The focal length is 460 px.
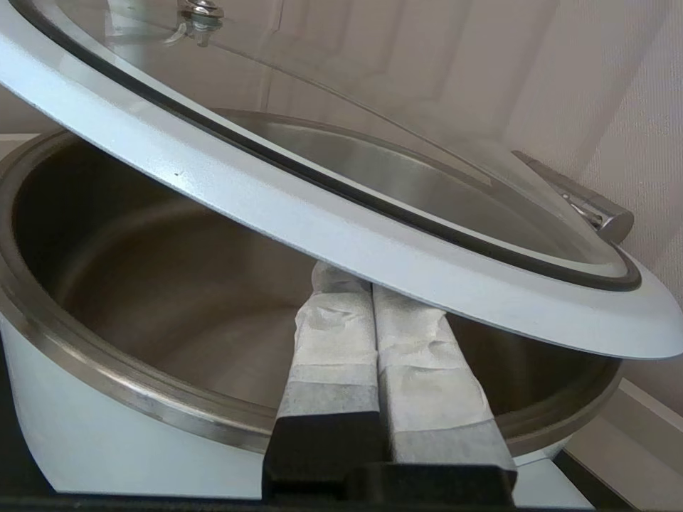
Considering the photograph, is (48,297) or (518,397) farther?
(518,397)

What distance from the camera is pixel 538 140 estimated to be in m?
0.379

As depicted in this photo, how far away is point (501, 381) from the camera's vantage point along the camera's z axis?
0.250 metres

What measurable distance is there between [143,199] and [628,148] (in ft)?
1.117

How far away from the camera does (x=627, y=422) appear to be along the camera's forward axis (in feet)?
1.092

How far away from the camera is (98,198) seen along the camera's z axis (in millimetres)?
275

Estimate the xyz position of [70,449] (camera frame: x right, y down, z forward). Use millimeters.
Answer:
(-97, 69, 159)

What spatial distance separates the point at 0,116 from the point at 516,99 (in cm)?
50.4

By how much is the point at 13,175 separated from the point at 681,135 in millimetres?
394

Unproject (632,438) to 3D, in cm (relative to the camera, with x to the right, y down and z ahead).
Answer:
(20.9, 13.1, 32.9)

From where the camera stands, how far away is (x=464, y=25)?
41.7 centimetres

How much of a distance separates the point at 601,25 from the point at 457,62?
0.124 meters

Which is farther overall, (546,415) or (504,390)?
(504,390)

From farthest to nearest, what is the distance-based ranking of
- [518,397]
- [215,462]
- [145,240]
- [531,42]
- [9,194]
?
[531,42], [145,240], [518,397], [9,194], [215,462]

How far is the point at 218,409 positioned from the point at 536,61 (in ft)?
1.230

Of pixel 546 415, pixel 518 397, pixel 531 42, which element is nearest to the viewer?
pixel 546 415

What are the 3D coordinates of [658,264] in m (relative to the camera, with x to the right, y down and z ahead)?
(0.224, 0.006, 0.326)

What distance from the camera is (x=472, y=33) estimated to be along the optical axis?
0.412 meters

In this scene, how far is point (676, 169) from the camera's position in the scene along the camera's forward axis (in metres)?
0.312

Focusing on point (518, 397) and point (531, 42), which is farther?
point (531, 42)

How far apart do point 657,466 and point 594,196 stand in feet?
0.621

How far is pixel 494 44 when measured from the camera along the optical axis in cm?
39.8

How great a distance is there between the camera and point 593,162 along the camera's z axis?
1.147 ft
